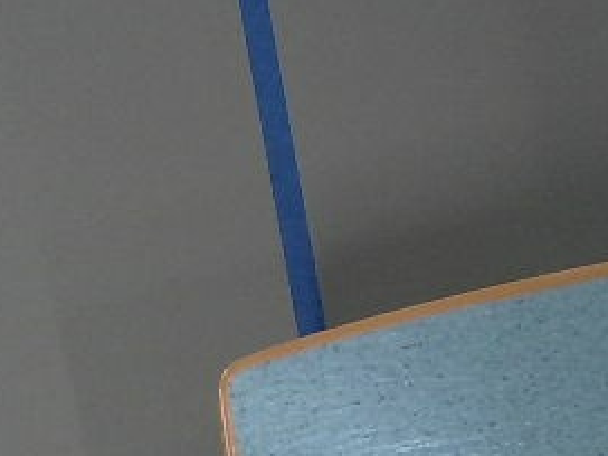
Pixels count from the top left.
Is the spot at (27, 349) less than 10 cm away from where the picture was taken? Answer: Nope
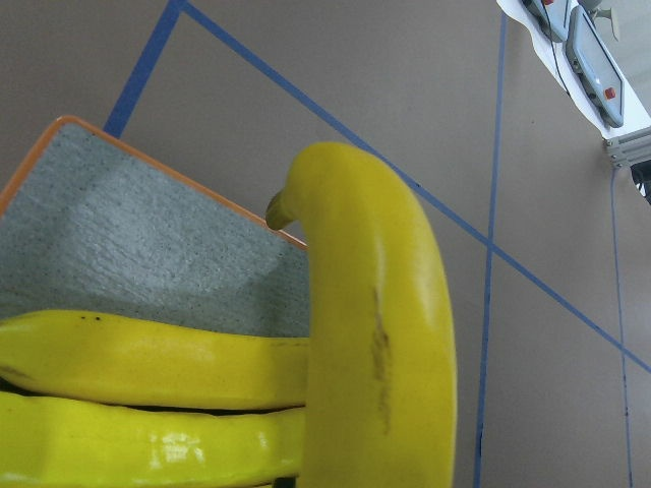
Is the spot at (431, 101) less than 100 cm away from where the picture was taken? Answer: Yep
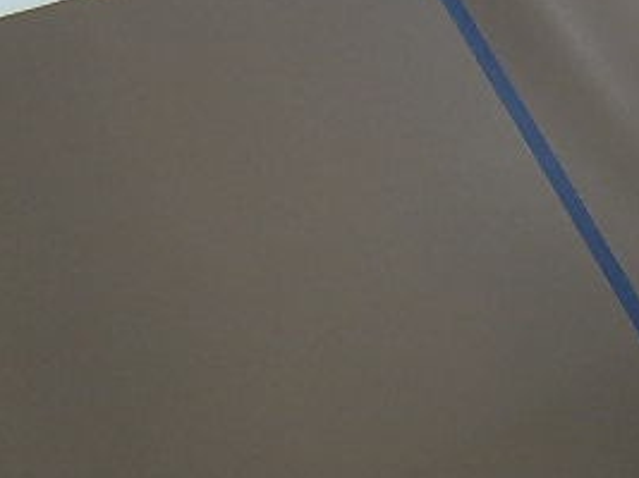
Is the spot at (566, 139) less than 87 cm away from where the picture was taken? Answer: Yep
